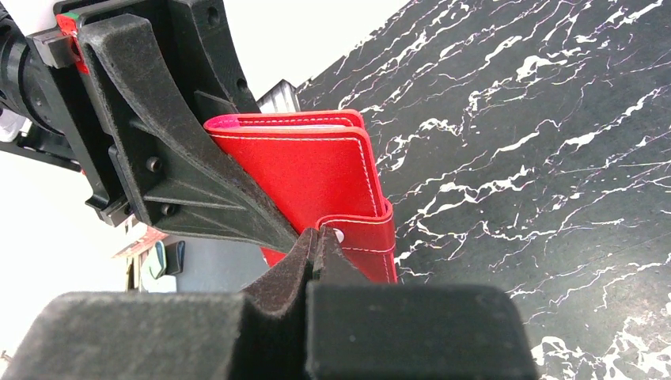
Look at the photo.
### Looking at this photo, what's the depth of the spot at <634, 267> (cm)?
33.9 cm

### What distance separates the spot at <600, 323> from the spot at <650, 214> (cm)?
12.1 cm

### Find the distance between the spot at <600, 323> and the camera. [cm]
34.1 cm

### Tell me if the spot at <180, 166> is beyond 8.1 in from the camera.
Nope

